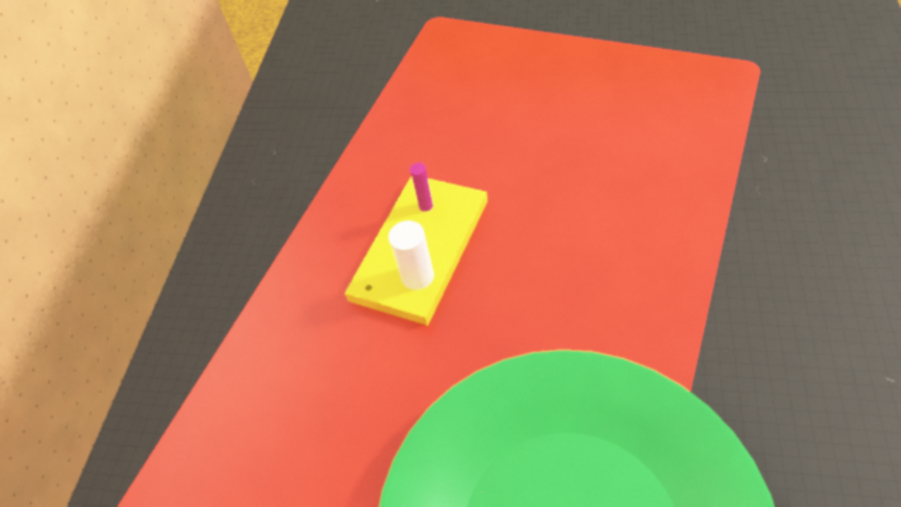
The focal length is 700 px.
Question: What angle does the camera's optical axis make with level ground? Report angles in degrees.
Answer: about 53 deg

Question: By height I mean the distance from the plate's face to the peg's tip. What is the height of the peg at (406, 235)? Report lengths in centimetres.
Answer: about 5 cm

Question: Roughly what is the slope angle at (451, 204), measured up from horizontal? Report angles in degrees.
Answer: about 0 deg

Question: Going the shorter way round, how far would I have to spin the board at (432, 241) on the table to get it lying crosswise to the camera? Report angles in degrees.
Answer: about 68 deg

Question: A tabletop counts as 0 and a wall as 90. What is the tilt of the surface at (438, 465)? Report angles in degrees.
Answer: about 28 deg

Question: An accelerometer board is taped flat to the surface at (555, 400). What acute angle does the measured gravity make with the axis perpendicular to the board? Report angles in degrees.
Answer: about 27 deg

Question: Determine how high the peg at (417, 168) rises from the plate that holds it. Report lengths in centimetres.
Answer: about 4 cm

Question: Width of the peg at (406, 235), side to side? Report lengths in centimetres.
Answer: about 2 cm

